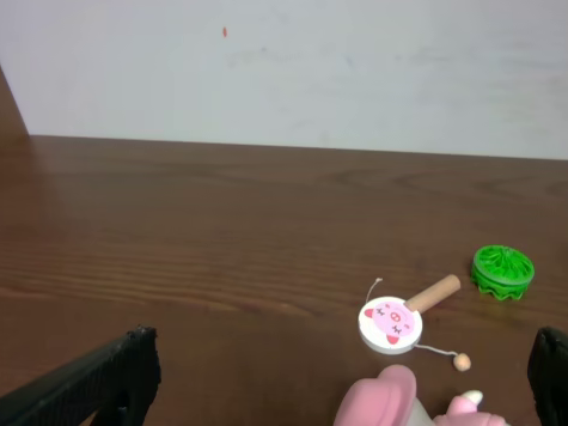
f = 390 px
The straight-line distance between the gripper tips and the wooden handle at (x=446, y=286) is 26.0 cm.
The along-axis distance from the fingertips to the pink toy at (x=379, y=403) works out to 6.6 cm.
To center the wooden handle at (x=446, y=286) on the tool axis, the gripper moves 9.2 cm to the right and 13.4 cm down.
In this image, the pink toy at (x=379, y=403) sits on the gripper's right.
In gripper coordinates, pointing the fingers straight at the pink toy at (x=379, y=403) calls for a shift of 2.1 cm to the right and 10.6 cm down.
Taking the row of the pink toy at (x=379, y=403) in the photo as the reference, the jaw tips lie above it.
